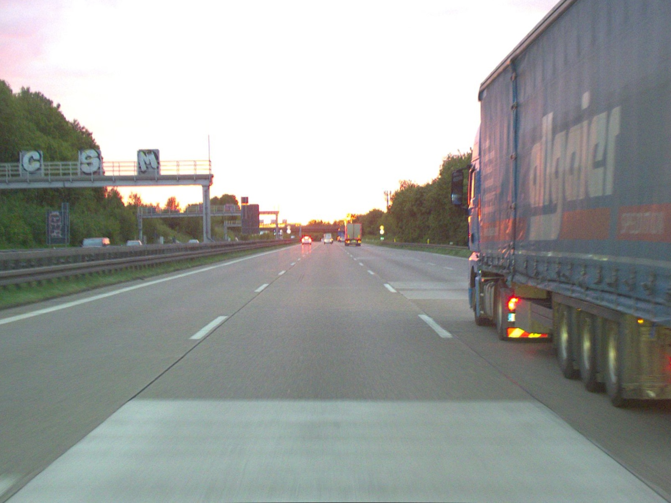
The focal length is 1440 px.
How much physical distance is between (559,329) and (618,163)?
4.48 m

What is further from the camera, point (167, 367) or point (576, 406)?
point (167, 367)

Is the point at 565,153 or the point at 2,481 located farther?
the point at 565,153

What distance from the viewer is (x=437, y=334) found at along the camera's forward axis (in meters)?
21.8

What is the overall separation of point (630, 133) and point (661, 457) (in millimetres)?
3456

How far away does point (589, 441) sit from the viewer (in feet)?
34.4

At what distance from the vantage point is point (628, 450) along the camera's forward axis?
999 centimetres

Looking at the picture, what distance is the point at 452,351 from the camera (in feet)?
61.4

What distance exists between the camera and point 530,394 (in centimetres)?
1362

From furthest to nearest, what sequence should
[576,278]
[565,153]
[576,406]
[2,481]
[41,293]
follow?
[41,293] → [565,153] → [576,278] → [576,406] → [2,481]

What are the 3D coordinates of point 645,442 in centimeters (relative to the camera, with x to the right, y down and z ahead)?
(227, 139, 1053)

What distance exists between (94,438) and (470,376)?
232 inches

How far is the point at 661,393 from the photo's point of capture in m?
11.2

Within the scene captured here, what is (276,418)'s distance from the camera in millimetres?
11668

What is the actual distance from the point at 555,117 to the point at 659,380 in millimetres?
5592

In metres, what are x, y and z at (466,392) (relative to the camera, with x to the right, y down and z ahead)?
(1.25, 1.34, 13.73)

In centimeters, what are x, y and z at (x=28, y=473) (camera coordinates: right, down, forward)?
(-192, 137, 897)

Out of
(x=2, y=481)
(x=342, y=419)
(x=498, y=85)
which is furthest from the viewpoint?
(x=498, y=85)

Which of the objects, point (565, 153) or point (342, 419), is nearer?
point (342, 419)

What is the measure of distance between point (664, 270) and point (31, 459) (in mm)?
4951

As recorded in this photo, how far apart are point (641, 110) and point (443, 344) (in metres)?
8.37

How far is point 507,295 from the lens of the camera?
71.1 feet

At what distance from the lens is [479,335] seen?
70.5 feet
